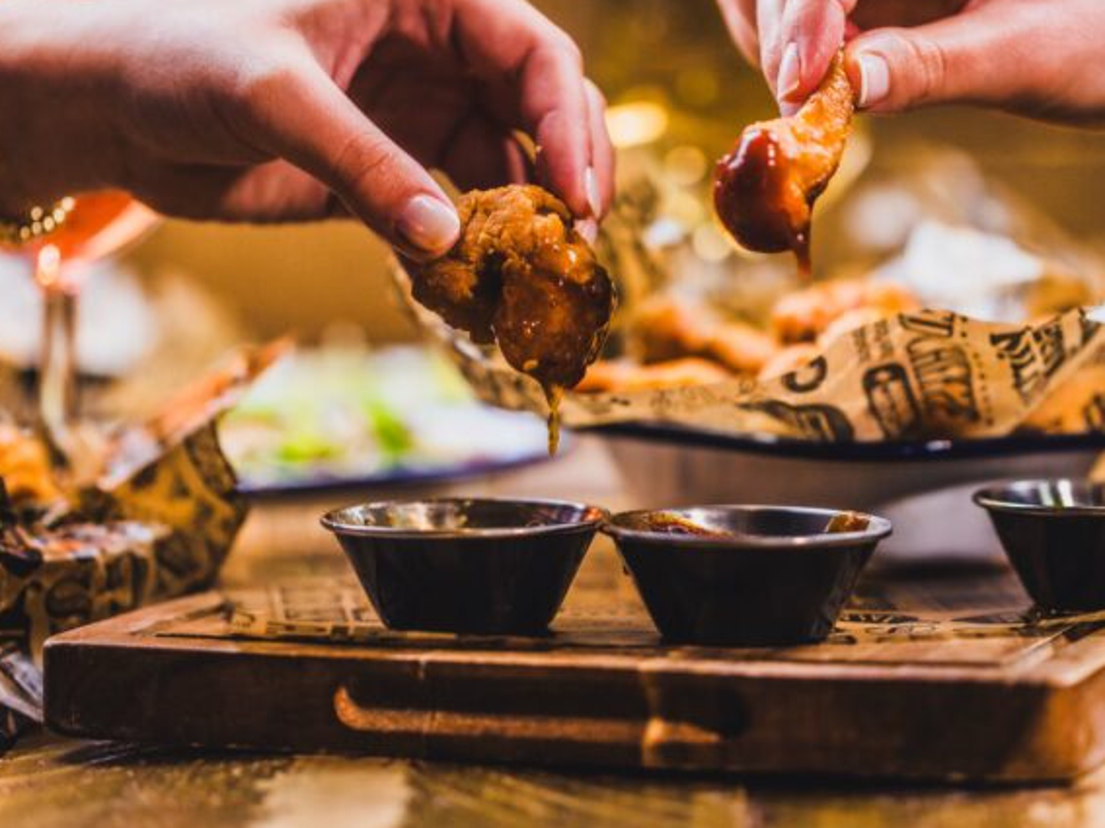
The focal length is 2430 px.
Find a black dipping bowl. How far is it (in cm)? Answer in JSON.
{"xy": [745, 569], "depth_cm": 57.9}
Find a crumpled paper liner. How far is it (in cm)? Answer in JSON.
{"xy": [891, 382], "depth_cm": 70.0}
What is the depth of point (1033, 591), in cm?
63.5
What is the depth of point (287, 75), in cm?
61.4
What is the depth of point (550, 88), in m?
0.694
